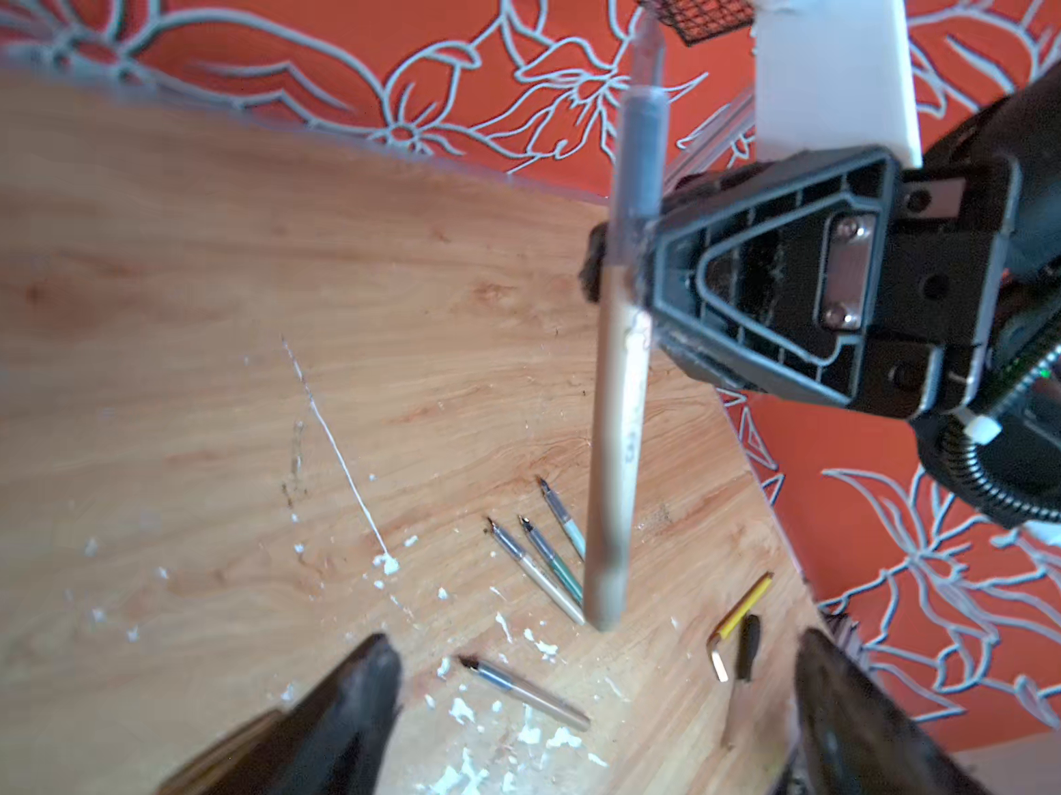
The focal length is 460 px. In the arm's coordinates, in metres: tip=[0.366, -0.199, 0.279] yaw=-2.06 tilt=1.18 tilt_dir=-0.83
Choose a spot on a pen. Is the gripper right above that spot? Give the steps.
Pen: at (533, 572)
Spot straight below the gripper: (294, 708)
Error right in the image ≈ 0.154 m
Error up in the image ≈ 0.093 m
Image right, in the arm's axes = (cos(yaw), sin(yaw)) = (cos(-2.06), sin(-2.06)) = (-0.470, -0.883)
Image up, in the arm's axes = (-sin(yaw), cos(yaw)) = (0.883, -0.470)
Move = error right · image right + error up · image up = 0.154 · (-0.470, -0.883) + 0.093 · (0.883, -0.470) = (0.010, -0.180) m
Target = tip + move = (0.366, -0.199) + (0.010, -0.180) = (0.376, -0.379) m
Distance to move = √(0.010² + (-0.180)²) = 0.180 m
Lined up (within 0.02 m)? 0.180 ≥ 0.02, so no
